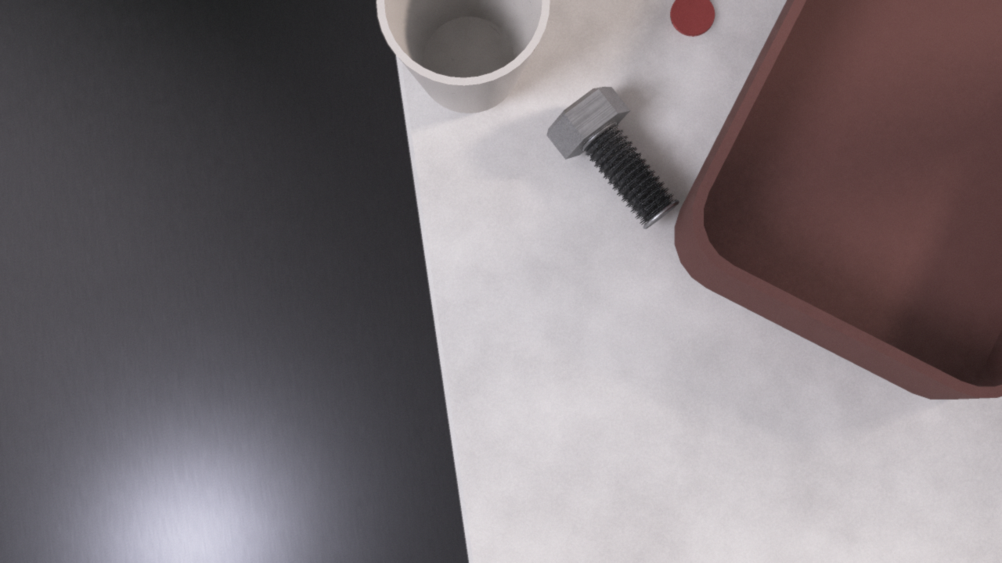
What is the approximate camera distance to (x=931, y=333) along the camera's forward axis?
0.501 metres

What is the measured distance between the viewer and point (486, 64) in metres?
0.516

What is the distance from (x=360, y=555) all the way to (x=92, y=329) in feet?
1.335

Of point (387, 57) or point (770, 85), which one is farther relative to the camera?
point (387, 57)

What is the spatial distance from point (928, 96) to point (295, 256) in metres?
0.936

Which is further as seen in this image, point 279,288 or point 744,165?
point 279,288

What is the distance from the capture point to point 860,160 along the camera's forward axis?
510 mm

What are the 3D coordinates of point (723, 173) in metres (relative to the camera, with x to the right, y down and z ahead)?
(0.099, -0.048, 0.509)

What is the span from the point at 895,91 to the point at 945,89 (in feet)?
0.074

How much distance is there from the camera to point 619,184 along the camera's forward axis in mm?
494

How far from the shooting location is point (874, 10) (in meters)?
0.518

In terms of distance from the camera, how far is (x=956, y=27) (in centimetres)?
51.7

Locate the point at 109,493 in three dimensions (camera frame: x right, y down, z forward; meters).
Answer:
(-0.448, 0.243, 1.310)

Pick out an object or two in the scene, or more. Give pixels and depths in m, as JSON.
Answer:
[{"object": "coin", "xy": [692, 16], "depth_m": 0.520}, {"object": "cup", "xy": [464, 46], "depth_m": 0.517}]

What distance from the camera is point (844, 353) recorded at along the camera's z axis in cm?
49.3

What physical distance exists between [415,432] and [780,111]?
0.872 m

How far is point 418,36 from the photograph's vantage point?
50.1cm
